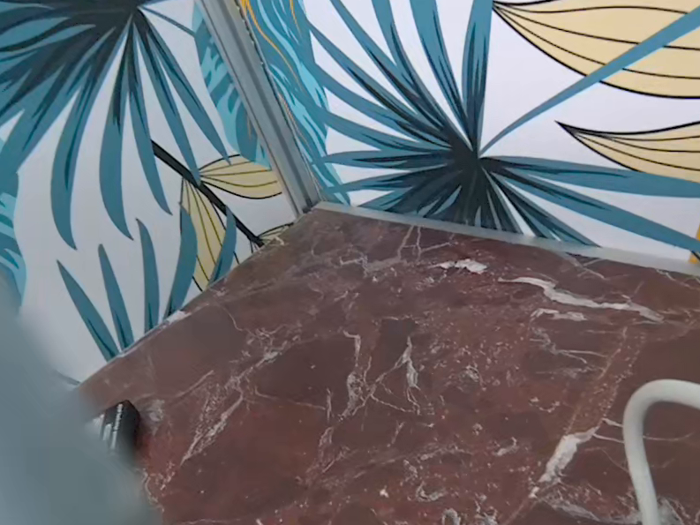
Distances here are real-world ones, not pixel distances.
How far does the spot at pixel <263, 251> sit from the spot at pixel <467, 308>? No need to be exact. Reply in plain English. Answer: Looks like 0.31 m.
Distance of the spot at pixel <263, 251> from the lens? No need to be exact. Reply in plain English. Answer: About 0.70 m from the camera.
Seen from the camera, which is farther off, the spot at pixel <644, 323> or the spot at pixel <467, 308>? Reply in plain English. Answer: It would be the spot at pixel <467, 308>.
